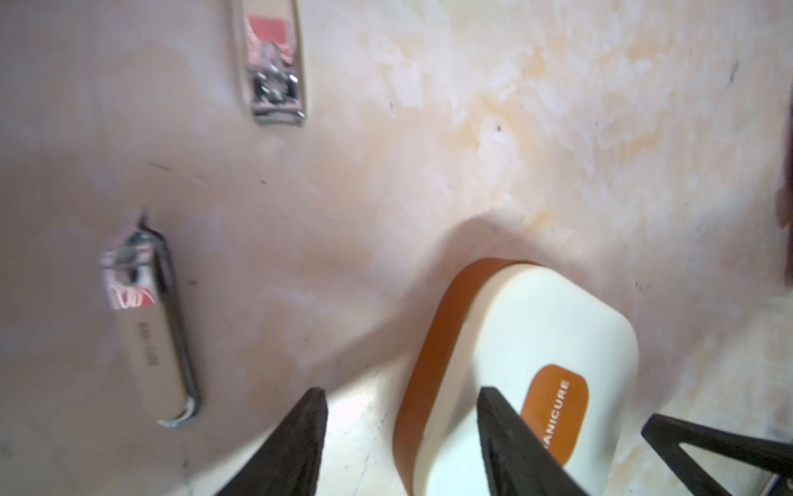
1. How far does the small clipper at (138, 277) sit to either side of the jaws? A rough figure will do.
Looks like 7 cm to the left.
